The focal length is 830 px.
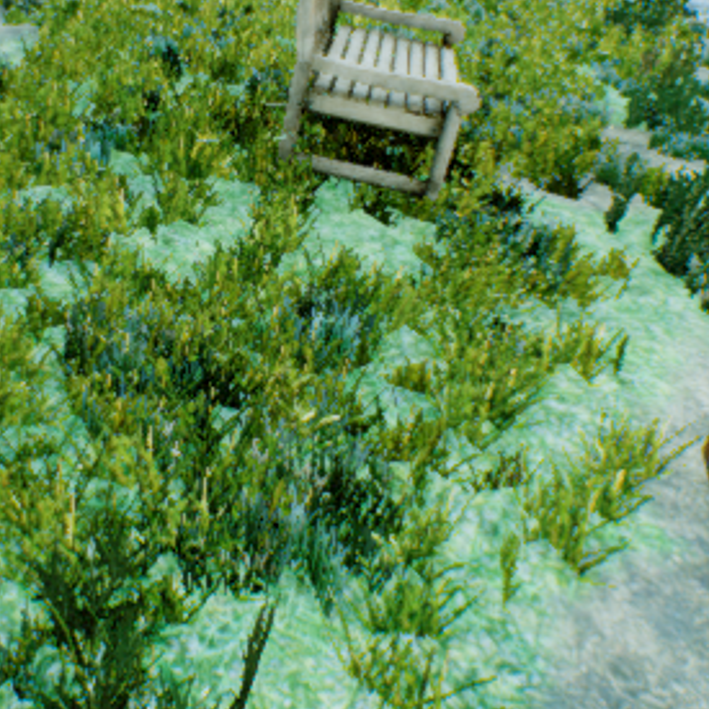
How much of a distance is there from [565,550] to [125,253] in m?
1.86

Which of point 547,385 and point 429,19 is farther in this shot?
point 429,19

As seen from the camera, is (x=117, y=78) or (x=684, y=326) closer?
(x=684, y=326)

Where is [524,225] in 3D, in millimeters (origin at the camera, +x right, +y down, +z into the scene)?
(832, -684, 4319)

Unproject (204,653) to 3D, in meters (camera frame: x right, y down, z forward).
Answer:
(-0.38, 0.71, 2.10)

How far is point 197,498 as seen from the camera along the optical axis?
2.37 metres

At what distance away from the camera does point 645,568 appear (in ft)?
9.04

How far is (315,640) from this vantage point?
222cm

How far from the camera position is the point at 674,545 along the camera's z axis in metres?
2.87

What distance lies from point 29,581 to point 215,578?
1.58 ft

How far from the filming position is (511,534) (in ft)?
8.91

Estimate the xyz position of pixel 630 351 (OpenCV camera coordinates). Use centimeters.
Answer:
(115, -5, 382)

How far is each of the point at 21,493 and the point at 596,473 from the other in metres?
1.76

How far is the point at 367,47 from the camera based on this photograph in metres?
5.07

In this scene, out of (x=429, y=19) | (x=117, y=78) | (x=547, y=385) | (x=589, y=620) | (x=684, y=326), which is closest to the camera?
(x=589, y=620)

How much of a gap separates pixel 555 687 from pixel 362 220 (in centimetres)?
255

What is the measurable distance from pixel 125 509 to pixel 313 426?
0.66 meters

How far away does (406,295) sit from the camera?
3768 millimetres

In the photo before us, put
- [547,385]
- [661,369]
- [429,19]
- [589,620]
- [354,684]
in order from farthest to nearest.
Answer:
1. [429,19]
2. [661,369]
3. [547,385]
4. [589,620]
5. [354,684]

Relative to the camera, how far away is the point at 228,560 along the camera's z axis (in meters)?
2.25

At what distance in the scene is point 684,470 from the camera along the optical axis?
126 inches

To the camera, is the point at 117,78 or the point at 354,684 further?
the point at 117,78

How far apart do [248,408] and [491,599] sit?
3.12ft
